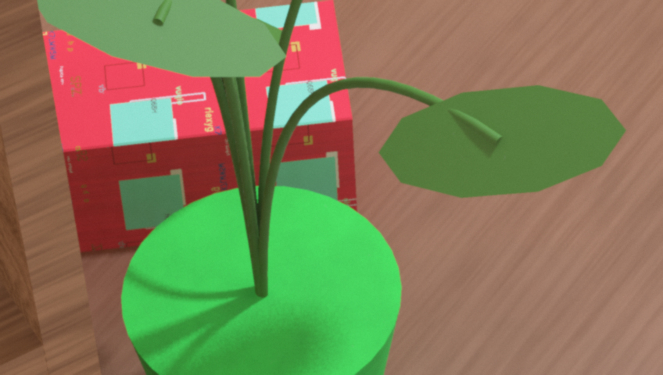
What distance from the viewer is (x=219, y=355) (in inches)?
45.10

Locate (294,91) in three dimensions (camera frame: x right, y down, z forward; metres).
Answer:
(-0.017, -0.044, 1.282)

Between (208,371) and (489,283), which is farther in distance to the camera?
(489,283)

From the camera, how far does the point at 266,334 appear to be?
1151 mm

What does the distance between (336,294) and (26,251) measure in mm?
317

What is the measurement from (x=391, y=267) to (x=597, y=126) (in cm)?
25.4

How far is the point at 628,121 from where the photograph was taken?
4.462 feet

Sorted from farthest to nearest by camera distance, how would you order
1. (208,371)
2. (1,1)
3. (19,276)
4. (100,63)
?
(100,63)
(208,371)
(19,276)
(1,1)

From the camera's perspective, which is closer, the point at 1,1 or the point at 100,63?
the point at 1,1

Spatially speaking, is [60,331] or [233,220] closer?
[60,331]

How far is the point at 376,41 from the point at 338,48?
0.346 feet

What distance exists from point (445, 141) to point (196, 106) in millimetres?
338

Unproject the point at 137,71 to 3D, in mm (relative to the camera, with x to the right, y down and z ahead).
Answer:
(-89, -54, 1294)

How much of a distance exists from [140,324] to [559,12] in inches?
13.75

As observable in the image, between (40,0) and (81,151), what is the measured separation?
0.345 m

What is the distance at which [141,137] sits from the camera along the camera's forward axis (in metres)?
1.267

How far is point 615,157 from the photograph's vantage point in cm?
134.5

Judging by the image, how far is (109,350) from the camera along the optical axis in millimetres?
1282

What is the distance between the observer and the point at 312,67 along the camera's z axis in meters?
1.291

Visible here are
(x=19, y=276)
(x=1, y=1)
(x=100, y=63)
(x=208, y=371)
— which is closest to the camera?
(x=1, y=1)

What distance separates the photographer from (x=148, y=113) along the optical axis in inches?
50.26

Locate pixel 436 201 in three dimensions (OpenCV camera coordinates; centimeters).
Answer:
(5.0, 0.7, 133.2)

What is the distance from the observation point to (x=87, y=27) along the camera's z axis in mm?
924
